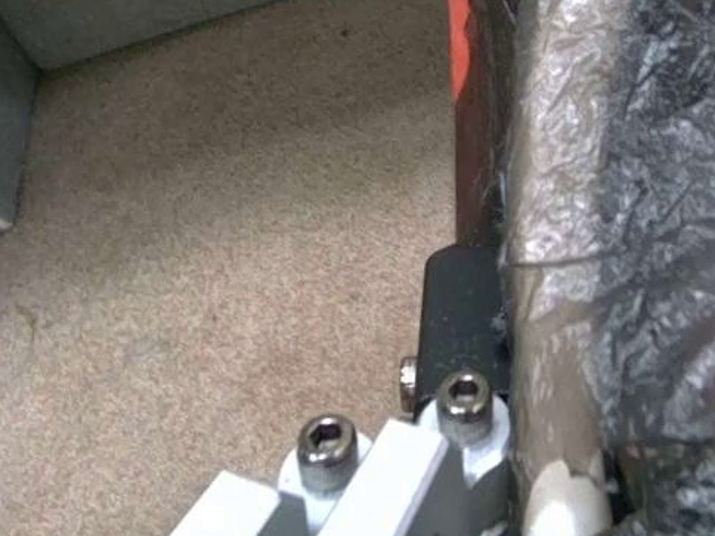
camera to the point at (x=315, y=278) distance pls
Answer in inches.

About 18.8in from the camera.

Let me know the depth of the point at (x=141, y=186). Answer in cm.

Around 55.8cm.

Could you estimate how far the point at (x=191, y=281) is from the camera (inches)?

Somewhere near 20.0in.

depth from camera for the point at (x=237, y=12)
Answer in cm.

60.1cm from the camera.

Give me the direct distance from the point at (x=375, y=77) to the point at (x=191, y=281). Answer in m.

I'd say 0.166m.

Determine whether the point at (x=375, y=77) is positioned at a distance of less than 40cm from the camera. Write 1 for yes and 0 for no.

0

